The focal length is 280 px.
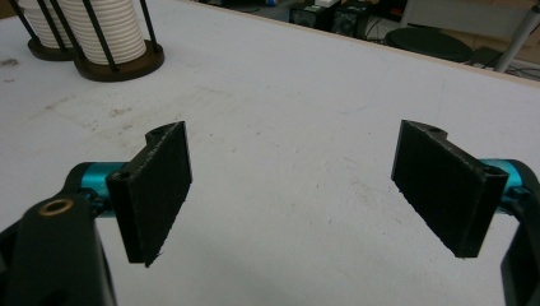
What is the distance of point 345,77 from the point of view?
35.3 cm

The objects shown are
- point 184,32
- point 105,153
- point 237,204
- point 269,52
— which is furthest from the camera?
point 184,32

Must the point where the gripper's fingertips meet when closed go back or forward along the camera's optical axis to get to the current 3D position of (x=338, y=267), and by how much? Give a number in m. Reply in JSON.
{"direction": "forward", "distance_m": 0.059}

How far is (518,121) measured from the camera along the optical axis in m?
0.293

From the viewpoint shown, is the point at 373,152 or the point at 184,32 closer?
the point at 373,152

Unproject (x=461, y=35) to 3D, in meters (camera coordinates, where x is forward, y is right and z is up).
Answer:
(1.678, 1.174, 0.718)

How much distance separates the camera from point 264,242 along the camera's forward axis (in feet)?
0.598

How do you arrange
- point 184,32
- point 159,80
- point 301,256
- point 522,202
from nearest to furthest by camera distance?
point 522,202 < point 301,256 < point 159,80 < point 184,32

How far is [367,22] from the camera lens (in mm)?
1772

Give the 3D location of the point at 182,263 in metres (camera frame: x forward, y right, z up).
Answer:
(0.171, -0.054, -0.068)

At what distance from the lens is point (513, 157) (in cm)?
25.1

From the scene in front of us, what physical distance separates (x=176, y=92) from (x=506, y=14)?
188.6cm

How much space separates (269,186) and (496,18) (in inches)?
75.01

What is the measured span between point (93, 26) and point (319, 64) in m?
0.270

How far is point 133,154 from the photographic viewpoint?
0.239 metres

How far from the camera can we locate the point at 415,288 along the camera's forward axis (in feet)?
0.536

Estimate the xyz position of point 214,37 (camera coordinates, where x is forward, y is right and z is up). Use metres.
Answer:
(0.439, -0.087, 0.183)

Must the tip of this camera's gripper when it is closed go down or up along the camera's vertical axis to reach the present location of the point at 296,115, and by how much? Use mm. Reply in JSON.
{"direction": "up", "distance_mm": 45}

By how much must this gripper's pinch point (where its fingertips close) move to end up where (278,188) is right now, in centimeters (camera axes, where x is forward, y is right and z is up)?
(10.4, -0.2, -2.1)

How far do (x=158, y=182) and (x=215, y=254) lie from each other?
10.5 centimetres

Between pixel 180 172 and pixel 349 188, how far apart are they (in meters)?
0.152

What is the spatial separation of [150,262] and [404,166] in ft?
0.311

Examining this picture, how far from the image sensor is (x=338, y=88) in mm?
333

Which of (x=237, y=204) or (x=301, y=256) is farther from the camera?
(x=237, y=204)

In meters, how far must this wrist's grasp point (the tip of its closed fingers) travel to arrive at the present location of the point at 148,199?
0.055

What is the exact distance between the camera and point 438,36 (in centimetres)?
108.2

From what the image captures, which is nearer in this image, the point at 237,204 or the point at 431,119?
the point at 237,204
